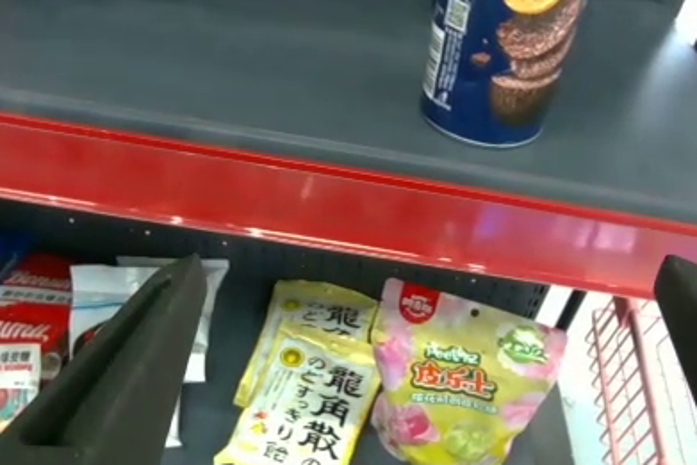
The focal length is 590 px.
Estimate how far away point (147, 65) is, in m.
0.310
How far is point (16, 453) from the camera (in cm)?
7.4
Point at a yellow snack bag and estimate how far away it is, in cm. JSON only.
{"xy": [314, 394], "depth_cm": 63.2}
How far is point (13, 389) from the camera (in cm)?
59.7
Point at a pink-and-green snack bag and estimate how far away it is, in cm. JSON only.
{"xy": [466, 376], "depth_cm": 53.6}
